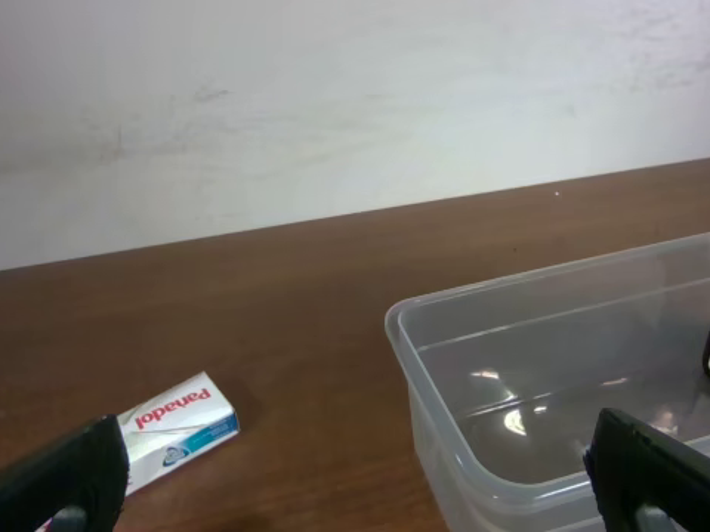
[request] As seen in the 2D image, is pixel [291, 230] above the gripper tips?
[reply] yes
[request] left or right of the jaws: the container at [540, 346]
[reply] right
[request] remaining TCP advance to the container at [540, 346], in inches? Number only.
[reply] 7.0
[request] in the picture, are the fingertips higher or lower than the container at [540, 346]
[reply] lower
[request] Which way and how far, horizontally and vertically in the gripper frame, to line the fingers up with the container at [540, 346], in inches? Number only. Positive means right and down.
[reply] 4.4, 4.1
